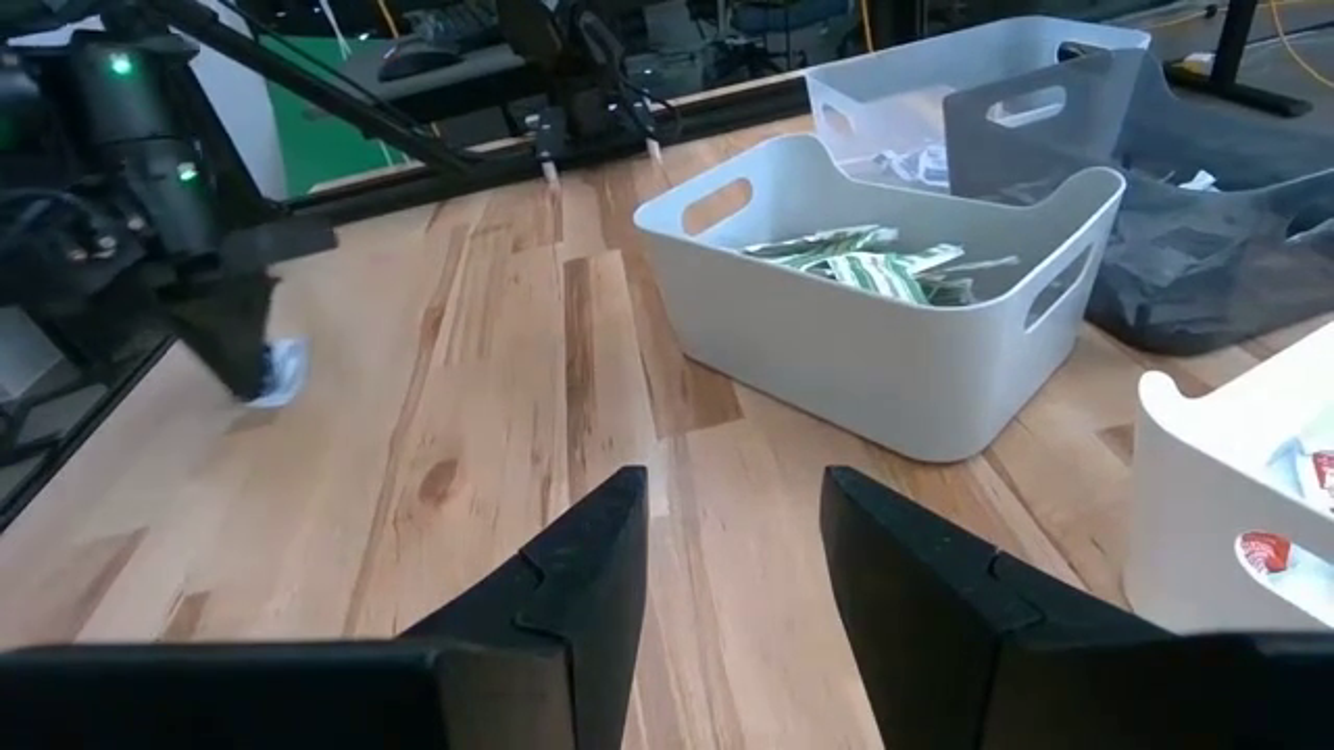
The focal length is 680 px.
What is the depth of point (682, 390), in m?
0.36
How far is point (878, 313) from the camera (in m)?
0.25
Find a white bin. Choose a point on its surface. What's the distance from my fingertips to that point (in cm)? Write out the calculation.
Where the fingertips would meet: pixel (744, 491), depth ≈ 10.9 cm
White bin: pixel (920, 376), depth ≈ 25.7 cm
Ahead = object depth - fingertip depth = 25.7 - 10.9 = 14.8 cm
Right of the fingertips ≈ 8.1 cm
Down from the fingertips ≈ -1.9 cm
Distance = √(ahead² + right² + down²) = √(14.8² + 8.1² + (-1.9)²) = 17.0 cm
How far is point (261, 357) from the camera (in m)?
0.42
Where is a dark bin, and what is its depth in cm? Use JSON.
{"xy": [1216, 273], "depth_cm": 29.7}
